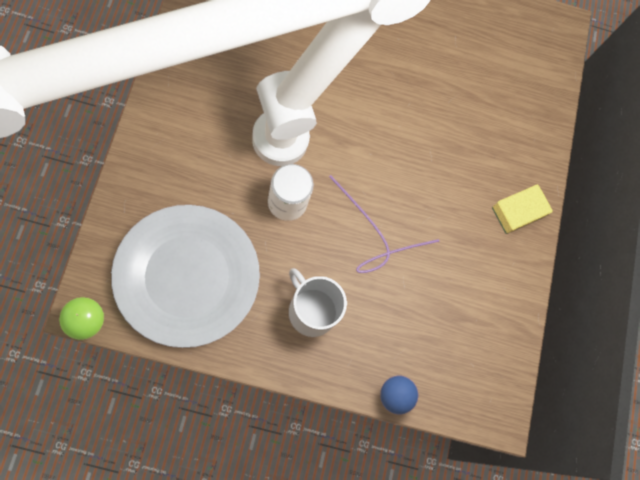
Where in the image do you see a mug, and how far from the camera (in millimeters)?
[315, 304], 1267 millimeters

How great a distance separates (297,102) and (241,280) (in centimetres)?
33.8

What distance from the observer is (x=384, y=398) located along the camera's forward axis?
1.20 m

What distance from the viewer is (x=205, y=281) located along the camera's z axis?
1.25 metres

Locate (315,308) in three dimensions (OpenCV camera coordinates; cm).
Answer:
(-0.8, 12.5, 126.5)

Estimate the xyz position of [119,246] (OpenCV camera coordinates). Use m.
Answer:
(-0.357, 0.012, 1.232)

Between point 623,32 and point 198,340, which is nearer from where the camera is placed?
point 198,340

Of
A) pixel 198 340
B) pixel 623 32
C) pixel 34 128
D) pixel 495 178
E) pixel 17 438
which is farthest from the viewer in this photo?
pixel 34 128

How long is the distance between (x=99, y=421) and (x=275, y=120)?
3.557 feet

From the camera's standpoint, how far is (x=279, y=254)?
1287 millimetres

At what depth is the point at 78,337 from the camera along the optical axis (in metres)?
1.16

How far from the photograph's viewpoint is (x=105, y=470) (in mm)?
1805

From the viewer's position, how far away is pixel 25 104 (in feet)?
2.78

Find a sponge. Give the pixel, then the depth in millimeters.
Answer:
(521,209), 1334 millimeters

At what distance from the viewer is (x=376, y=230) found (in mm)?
1321

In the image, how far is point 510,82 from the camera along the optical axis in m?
1.45

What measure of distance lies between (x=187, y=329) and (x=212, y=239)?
171 mm

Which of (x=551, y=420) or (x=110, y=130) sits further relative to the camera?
(x=110, y=130)

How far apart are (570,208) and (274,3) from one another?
95.5 cm
